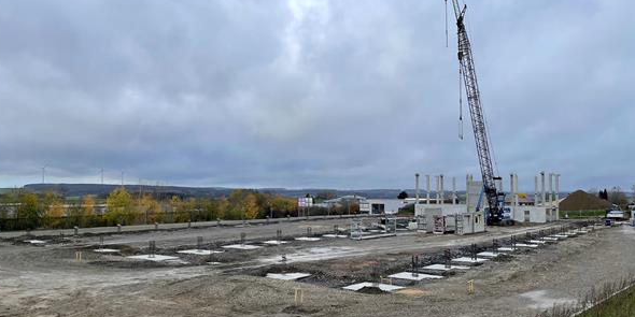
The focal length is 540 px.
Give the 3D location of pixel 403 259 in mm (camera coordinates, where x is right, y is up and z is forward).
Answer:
(4717, -5585, 29616)

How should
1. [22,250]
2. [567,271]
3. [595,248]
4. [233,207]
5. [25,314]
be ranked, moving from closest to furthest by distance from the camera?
[25,314], [567,271], [22,250], [595,248], [233,207]

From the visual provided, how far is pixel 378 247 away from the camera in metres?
37.3

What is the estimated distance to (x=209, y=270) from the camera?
24.3 meters

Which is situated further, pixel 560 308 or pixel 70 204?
pixel 70 204

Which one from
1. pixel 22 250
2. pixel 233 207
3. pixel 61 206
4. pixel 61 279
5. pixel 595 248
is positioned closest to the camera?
pixel 61 279

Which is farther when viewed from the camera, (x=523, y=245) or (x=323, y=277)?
(x=523, y=245)

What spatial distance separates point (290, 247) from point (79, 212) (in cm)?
3089

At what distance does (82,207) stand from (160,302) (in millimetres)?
46141

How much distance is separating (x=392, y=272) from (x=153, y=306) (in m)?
11.7

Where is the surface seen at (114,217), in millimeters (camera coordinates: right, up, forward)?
(-22139, -6465, 58197)

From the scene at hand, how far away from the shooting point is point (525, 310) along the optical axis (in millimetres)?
16087

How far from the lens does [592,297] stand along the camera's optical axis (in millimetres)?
16693

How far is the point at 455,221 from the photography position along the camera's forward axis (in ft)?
167

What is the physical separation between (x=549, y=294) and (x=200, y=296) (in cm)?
1197

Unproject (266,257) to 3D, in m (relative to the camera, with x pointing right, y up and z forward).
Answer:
(-2.88, -5.58, 30.15)

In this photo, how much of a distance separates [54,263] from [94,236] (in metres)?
16.8

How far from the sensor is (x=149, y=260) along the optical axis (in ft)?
91.8

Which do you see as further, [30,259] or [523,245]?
[523,245]

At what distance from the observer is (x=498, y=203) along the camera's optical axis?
75244 mm

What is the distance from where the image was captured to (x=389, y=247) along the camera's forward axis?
37212mm

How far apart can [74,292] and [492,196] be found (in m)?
65.1

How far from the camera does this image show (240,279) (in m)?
20.1
